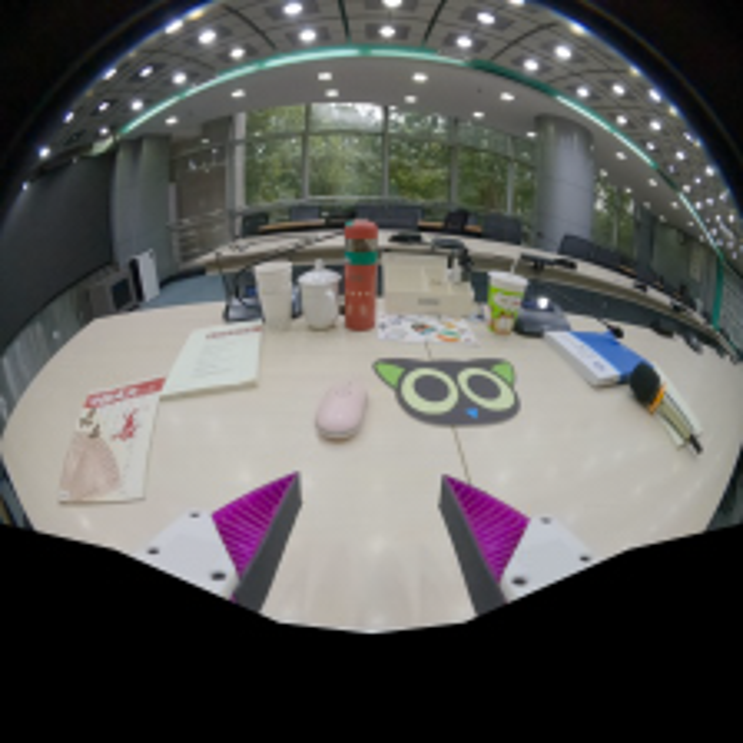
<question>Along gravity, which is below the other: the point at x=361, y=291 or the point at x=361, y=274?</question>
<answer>The point at x=361, y=291</answer>
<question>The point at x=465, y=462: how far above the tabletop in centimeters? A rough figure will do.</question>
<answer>0 centimeters</answer>
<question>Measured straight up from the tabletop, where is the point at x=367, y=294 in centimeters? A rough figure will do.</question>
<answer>8 centimeters</answer>
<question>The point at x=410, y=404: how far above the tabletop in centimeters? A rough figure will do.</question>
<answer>0 centimeters</answer>
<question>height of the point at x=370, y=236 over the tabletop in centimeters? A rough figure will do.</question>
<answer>20 centimeters</answer>
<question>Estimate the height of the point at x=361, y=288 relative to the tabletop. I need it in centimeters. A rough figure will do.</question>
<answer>9 centimeters</answer>
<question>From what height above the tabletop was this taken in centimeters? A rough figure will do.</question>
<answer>26 centimeters</answer>
